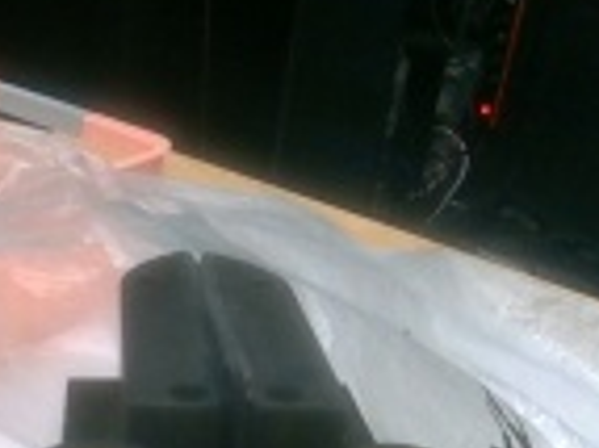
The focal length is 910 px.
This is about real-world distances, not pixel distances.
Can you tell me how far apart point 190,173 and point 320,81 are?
1.087m

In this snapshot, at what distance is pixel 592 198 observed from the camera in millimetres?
1875

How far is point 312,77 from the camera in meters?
1.706

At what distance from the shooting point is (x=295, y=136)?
1.754 metres

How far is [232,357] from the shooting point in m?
0.089

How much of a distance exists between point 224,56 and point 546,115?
697mm

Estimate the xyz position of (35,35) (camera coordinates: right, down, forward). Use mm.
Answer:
(-456, -327, 1549)

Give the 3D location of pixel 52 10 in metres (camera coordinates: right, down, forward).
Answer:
(-0.415, -0.360, 1.513)

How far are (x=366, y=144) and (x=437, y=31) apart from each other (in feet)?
0.966

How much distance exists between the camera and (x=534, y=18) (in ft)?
6.356

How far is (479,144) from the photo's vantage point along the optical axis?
2013mm

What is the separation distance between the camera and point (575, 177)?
1897 mm

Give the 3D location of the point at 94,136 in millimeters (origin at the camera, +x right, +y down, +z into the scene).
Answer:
(-105, -45, 460)

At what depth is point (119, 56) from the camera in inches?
57.47

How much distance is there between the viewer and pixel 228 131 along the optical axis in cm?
166.6

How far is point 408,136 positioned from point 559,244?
367 millimetres
